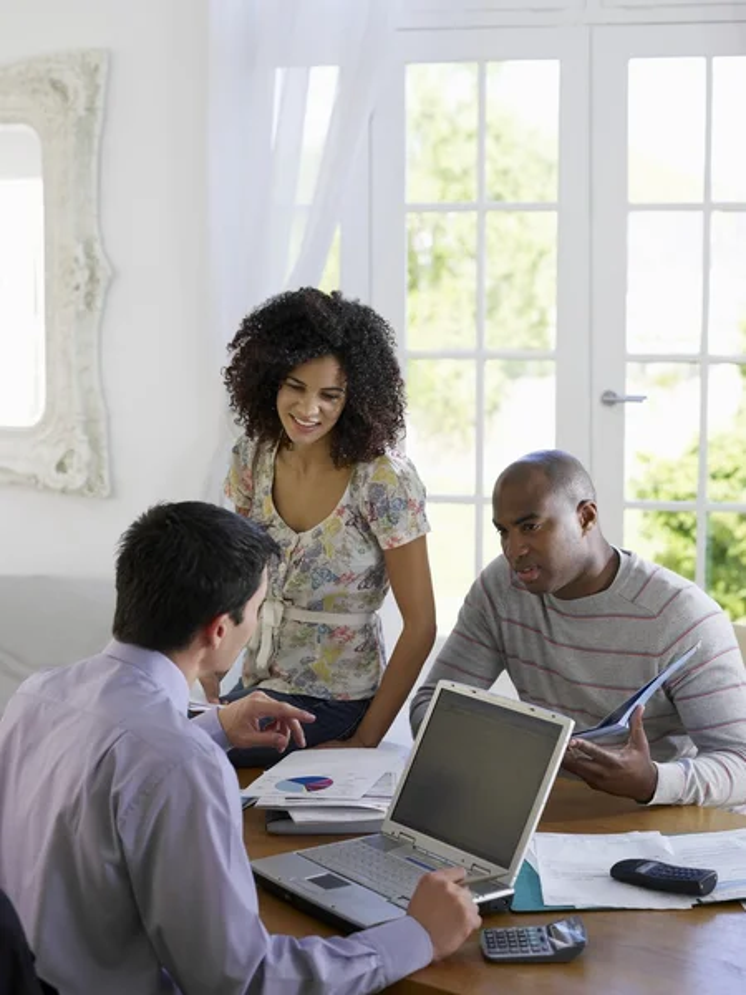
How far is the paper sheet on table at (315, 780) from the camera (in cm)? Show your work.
Edges: (253, 781), (399, 783)
Real size ≈ 20.7 cm
Size in pixels = √((399 - 253)² + (783 - 781)²) = 146 px
Focal length ≈ 1380 px
Depth = focal length × real size / size in pixels = 1380 × 20.7 / 146 = 195.7 cm
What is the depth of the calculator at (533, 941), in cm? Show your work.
Edges: (481, 952), (586, 937)
Real size ≈ 11.4 cm
Size in pixels = √((586 - 481)² + (952 - 937)²) = 106 px
Depth = focal length × real size / size in pixels = 1380 × 11.4 / 106 = 148.4 cm
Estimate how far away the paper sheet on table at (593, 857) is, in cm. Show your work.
Edges: (528, 861), (671, 861)
Real size ≈ 17.6 cm
Size in pixels = 671 - 528 = 143 px
Depth = focal length × real size / size in pixels = 1380 × 17.6 / 143 = 169.8 cm
